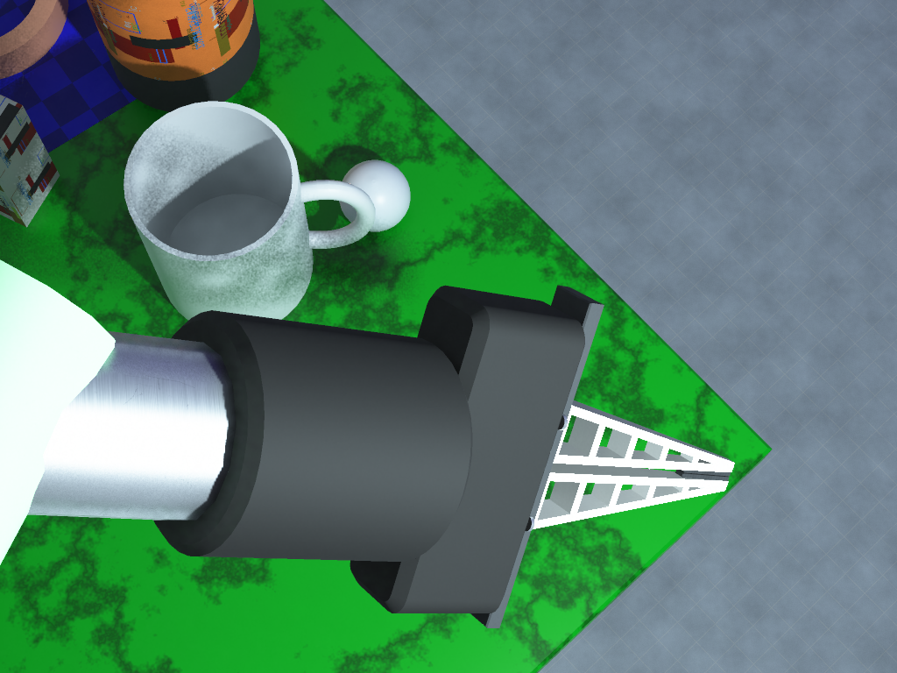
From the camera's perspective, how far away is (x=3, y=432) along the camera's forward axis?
36.1 cm

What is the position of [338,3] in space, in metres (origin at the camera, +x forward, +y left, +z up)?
(1.917, 0.134, 0.406)

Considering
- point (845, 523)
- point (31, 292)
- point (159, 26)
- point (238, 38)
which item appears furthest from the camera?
point (845, 523)

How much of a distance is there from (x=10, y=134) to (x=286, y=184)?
14.5 centimetres

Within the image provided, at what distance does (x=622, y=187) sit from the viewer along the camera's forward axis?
1847 mm

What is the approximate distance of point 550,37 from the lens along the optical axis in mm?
1907

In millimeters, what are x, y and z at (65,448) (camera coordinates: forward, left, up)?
(378, 92, -27)

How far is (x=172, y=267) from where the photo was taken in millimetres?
786

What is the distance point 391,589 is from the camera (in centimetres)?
46.8

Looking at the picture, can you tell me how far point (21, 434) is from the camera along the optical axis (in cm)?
36.5

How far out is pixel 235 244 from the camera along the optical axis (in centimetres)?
88.3

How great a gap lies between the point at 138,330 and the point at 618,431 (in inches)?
16.58

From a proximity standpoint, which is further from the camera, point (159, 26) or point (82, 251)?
point (82, 251)

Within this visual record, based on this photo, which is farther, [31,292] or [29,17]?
[29,17]

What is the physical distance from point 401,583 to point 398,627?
365 millimetres

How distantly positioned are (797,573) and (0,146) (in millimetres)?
1142

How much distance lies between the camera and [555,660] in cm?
167.6

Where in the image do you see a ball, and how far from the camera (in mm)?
(381, 192), 857 mm
